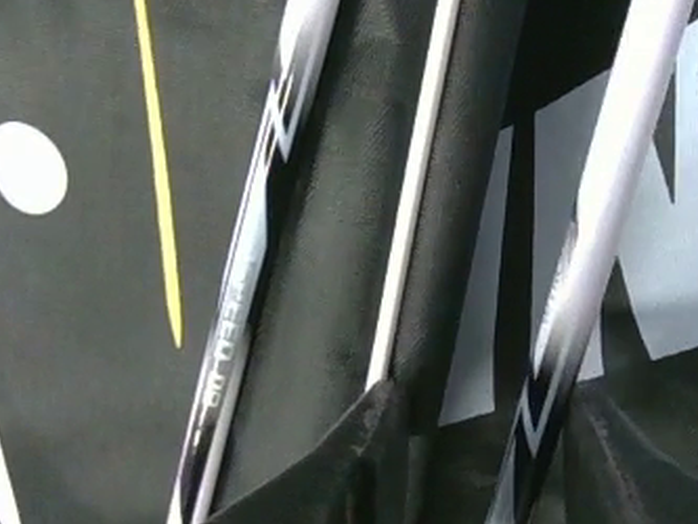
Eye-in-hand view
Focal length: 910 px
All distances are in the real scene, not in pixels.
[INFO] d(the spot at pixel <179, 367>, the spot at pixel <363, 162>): 5.4 cm
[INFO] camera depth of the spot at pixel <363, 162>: 13.6 cm
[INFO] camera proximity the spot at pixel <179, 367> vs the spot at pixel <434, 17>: The spot at pixel <434, 17>
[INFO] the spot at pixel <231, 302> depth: 15.4 cm
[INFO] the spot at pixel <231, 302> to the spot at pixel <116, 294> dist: 2.5 cm
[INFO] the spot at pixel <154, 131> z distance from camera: 15.1 cm
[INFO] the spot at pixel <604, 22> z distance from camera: 14.1 cm
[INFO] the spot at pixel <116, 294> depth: 16.7 cm
